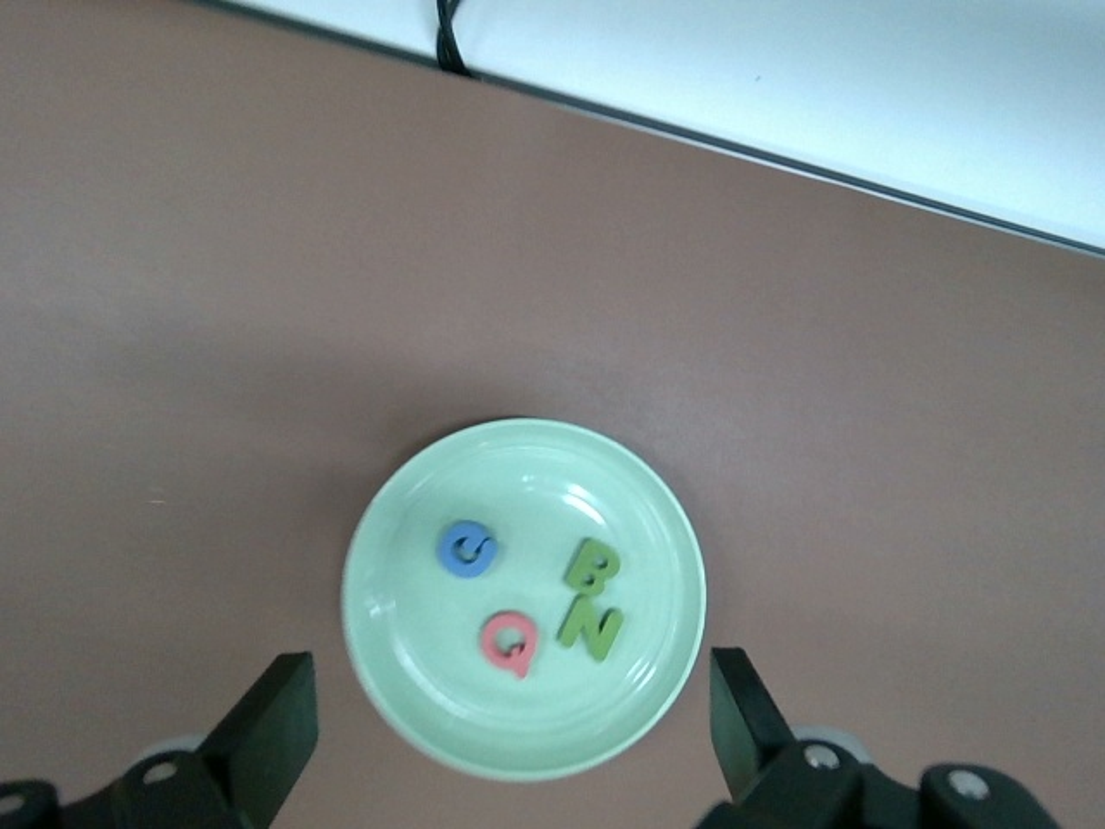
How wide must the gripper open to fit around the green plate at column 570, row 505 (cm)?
20.2
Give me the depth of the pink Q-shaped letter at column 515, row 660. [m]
0.385
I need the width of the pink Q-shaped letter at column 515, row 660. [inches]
1.3
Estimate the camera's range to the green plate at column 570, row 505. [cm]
39.0
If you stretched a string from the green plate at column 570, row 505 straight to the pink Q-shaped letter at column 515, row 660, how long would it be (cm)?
9.5
